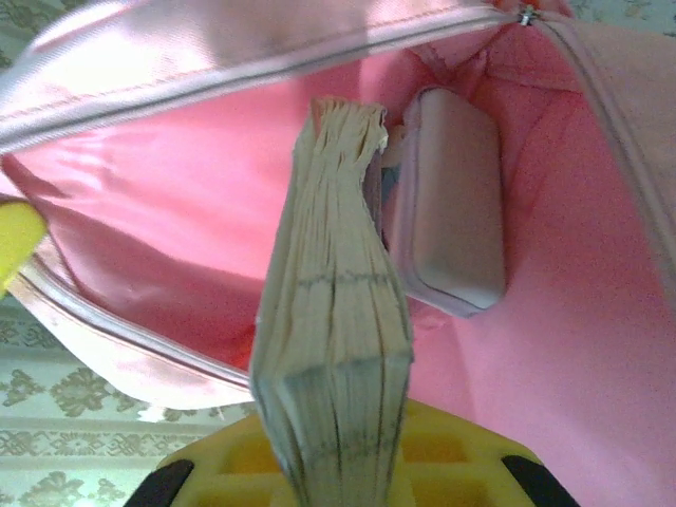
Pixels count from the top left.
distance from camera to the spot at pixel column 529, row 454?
6.4 cm
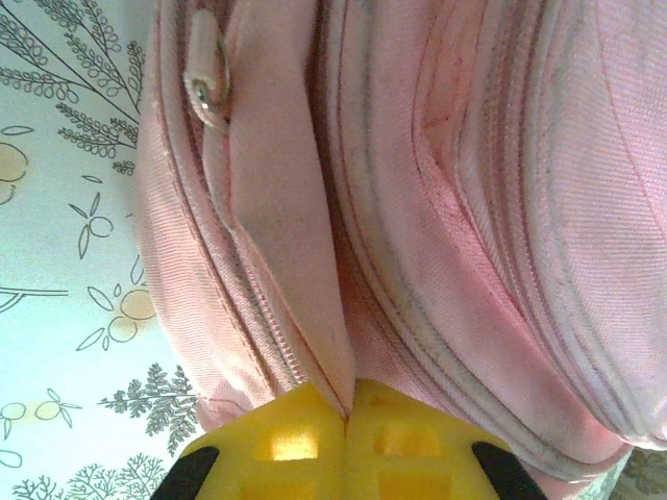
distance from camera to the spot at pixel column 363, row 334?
10.9 cm
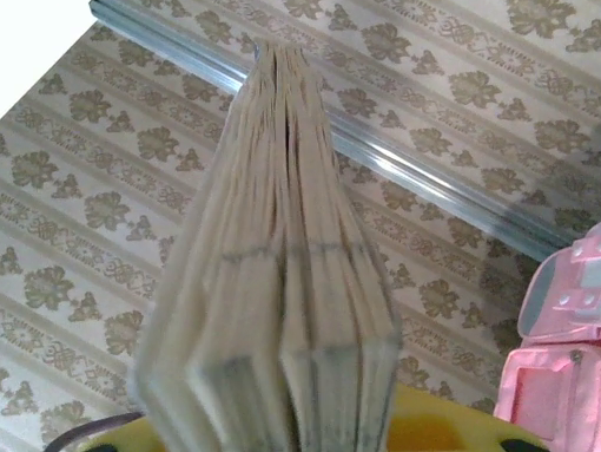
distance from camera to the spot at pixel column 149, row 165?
75.7 cm
